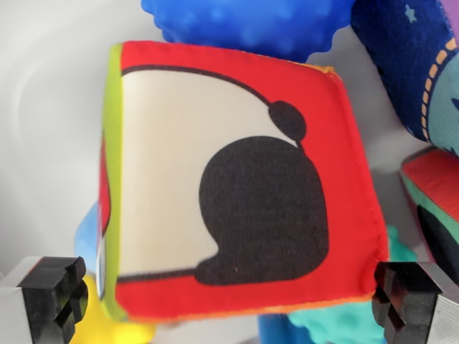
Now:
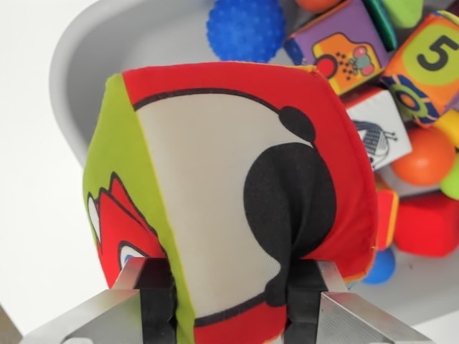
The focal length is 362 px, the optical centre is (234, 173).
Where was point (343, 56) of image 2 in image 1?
out of view
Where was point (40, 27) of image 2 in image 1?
out of view
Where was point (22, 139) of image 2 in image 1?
out of view
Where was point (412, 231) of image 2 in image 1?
out of view
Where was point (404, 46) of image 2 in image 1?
out of view
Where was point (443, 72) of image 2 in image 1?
out of view
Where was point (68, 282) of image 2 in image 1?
out of view
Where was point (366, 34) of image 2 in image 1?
out of view
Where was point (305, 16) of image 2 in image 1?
out of view
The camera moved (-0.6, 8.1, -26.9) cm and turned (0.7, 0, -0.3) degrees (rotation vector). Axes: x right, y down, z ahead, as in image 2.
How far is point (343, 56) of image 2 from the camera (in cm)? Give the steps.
In image 1: out of view, so can't triangulate
Depth ≈ 37.7 cm
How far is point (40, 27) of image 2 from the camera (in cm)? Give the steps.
In image 1: out of view, so can't triangulate
Depth ≈ 45.3 cm
